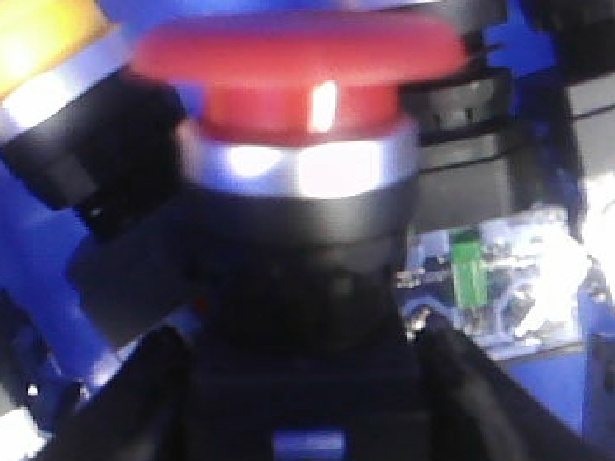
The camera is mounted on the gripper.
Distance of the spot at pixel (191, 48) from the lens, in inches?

3.6 in, roughly.

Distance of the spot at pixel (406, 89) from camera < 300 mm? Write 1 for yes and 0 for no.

1

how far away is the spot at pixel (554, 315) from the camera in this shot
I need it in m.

Approximately 0.137 m.

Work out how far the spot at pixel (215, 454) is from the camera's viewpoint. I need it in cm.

9.9 cm.

